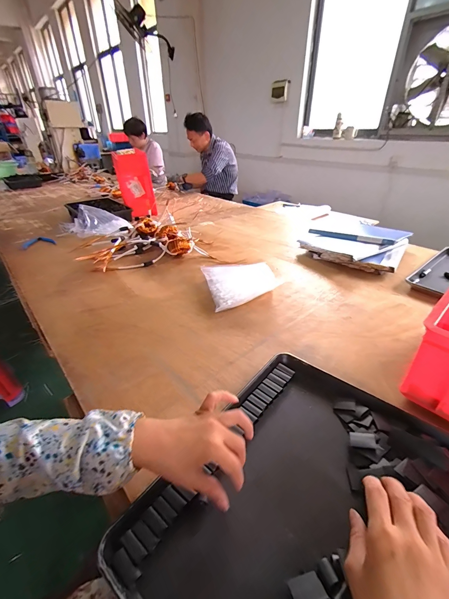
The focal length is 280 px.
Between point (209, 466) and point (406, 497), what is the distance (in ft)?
0.73

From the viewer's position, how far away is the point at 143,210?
4.822ft

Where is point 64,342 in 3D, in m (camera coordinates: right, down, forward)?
(-0.351, 0.094, 0.613)

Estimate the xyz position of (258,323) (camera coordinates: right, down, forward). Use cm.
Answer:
(8.0, 5.6, 66.3)

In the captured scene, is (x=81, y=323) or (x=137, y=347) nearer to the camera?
(x=137, y=347)

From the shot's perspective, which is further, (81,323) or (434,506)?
(81,323)

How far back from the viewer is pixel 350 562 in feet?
0.87

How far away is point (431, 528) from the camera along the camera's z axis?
0.26 m

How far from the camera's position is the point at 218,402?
1.180 feet

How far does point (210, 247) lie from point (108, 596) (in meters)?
0.96

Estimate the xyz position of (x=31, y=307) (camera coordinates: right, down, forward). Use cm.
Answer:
(-51.2, 2.3, 74.0)

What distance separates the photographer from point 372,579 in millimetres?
238

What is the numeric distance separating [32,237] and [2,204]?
0.82 metres

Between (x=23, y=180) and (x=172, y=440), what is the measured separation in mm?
2664

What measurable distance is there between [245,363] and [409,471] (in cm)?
29.5

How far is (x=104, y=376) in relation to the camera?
533 mm

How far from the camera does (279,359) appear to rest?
0.53 metres

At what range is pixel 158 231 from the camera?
1082mm

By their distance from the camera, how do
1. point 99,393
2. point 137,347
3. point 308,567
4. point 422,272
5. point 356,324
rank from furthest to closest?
point 422,272 → point 356,324 → point 137,347 → point 99,393 → point 308,567

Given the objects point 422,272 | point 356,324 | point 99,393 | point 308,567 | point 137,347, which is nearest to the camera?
point 308,567

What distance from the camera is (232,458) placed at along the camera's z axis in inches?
12.60

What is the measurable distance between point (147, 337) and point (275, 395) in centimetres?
31.1
